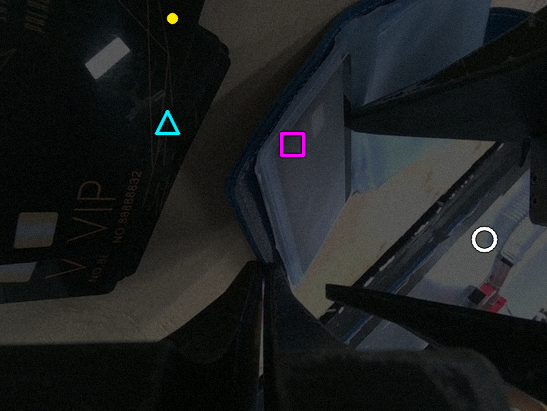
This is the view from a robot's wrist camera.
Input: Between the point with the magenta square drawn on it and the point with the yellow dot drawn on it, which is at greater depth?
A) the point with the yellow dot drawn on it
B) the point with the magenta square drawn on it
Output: B
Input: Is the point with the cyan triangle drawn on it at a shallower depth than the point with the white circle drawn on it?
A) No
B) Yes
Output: B
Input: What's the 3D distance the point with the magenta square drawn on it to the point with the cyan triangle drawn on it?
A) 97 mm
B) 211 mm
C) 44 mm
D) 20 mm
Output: C
